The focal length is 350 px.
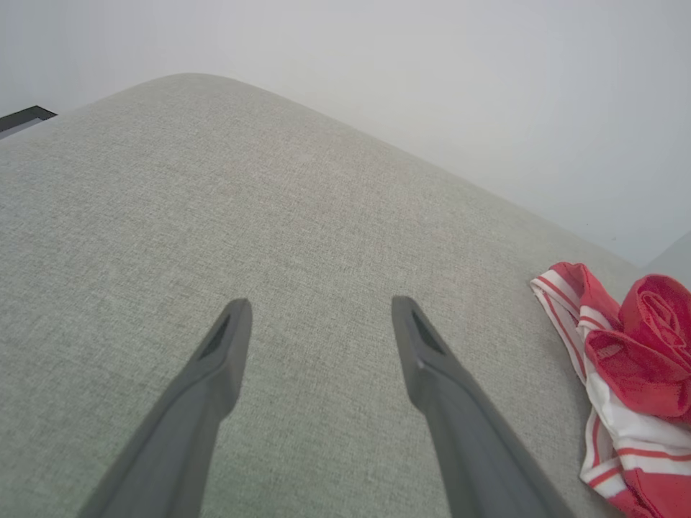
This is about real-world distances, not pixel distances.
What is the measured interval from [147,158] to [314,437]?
0.212 meters

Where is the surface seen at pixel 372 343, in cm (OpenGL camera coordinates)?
(1.4, -4.5, -18.9)

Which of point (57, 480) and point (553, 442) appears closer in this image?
point (57, 480)

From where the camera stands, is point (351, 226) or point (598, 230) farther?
point (598, 230)

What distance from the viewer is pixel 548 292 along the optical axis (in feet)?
0.840

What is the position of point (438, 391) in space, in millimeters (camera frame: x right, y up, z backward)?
(19, -27, -74)

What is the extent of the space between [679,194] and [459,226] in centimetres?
53.8

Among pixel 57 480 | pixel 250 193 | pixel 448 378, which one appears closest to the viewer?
pixel 448 378

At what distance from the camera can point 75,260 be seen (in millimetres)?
173

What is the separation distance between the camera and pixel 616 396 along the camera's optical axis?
20.7cm

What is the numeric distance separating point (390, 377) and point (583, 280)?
174 millimetres

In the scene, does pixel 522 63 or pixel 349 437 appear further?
pixel 522 63

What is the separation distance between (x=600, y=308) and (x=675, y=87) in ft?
1.755

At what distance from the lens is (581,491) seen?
17.6 cm

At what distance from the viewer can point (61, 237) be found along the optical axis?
0.591 ft

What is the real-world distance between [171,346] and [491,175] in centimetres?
62.4

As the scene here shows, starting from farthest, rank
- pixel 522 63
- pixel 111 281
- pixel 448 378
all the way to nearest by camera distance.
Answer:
pixel 522 63 > pixel 111 281 > pixel 448 378

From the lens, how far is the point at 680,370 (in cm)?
19.9

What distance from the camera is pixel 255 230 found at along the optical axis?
21.6 centimetres

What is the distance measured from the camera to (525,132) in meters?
0.608

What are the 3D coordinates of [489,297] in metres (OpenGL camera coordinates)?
(0.094, -0.025, -0.236)

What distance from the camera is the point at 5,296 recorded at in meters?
0.153

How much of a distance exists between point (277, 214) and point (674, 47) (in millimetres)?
662
